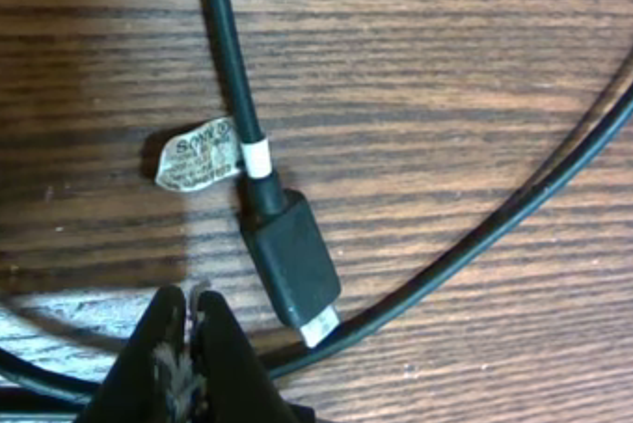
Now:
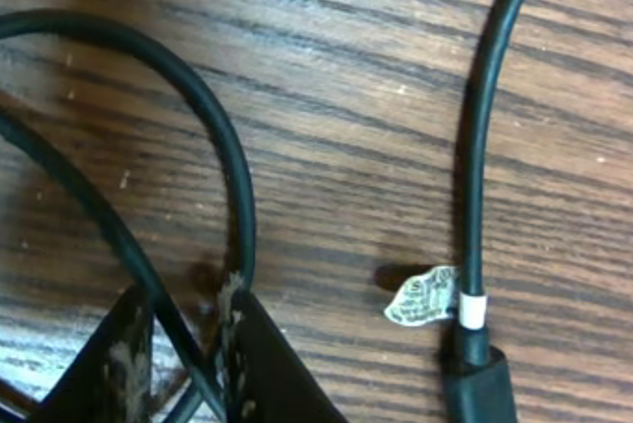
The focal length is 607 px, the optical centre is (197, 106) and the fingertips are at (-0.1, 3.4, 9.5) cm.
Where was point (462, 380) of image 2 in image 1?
[259, 233]
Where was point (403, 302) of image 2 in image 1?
[171, 168]
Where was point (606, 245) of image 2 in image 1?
[392, 57]
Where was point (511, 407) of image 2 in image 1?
[320, 246]
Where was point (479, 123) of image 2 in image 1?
out of view
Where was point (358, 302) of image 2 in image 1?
[135, 179]
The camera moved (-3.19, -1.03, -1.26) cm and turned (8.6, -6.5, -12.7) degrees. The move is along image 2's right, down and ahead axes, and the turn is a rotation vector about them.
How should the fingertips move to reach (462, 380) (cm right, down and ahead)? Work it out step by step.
Same point in image 1: (259, 233)
Lens distortion: small
Corrected for the turn = (259, 233) rotated by (-8.6, 6.5, 12.7) degrees = (292, 354)
Shift in x = 292 - 462 = -170 px
Pixels from centre = 292 - 197 = 95 px
Depth = (focal length · move right - pixels from centre · move ahead) / shift = (607 · (-3.19) - 95 · (-1.26)) / (-170) = (-1936.33 - (-119.7)) / (-170) = -1816.63 / (-170) = 10.7 cm
Right of the camera = (x - centre x) · depth / focal length = (462 - 197) · 10.7 / 607 = 4.7 cm
Down from the camera = (y - centre y) · depth / focal length = (380 - 106) · 10.7 / 607 = 4.8 cm
Offset = (right, down, depth) - fingertips = (4.7, 4.8, 10.7) - (-0.1, 3.4, 9.5) = (4.8, 1.4, 1.2) cm
Would closing now pinch that exact spot? no
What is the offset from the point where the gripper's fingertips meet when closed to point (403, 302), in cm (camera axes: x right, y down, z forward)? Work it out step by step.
Same point in image 1: (171, 168)
Lens distortion: small
Corrected for the turn = (171, 168) rotated by (-8.6, 6.5, 12.7) degrees = (216, 262)
Shift in x = 216 - 403 = -187 px
Pixels from centre = 216 - 197 = 19 px
Depth = (focal length · move right - pixels from centre · move ahead) / shift = (607 · (-3.19) - 19 · (-1.26)) / (-187) = (-1936.33 - (-23.94)) / (-187) = -1912.39 / (-187) = 10.2 cm
Right of the camera = (x - centre x) · depth / focal length = (403 - 197) · 10.2 / 607 = 3.5 cm
Down from the camera = (y - centre y) · depth / focal length = (302 - 106) · 10.2 / 607 = 3.3 cm
Offset = (right, down, depth) - fingertips = (3.5, 3.3, 10.2) - (-0.1, 3.4, 9.5) = (3.6, -0.1, 0.7) cm
Would closing now pinch that exact spot? maybe
